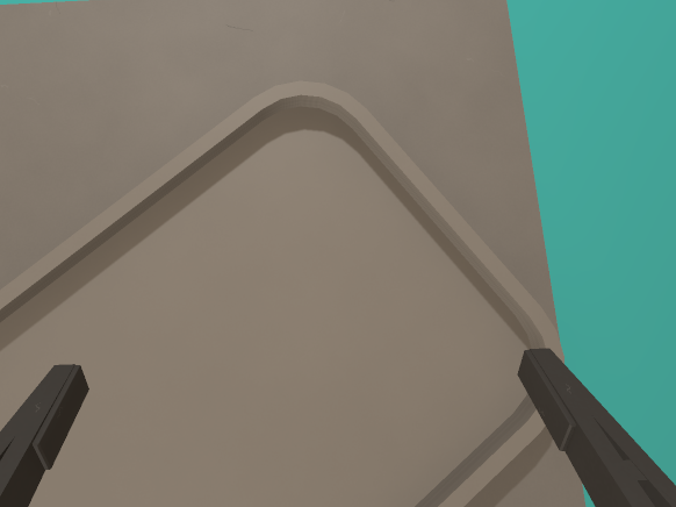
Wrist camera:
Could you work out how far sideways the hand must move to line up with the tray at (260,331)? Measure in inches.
Left by 0.6 in.
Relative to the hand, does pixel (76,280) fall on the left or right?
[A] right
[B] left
B
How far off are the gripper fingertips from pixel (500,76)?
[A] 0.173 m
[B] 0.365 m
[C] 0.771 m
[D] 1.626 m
A
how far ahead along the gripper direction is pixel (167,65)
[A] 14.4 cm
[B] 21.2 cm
A
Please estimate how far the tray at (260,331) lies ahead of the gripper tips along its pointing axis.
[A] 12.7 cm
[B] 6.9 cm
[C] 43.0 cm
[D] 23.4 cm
B
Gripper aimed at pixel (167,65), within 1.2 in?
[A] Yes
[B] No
B
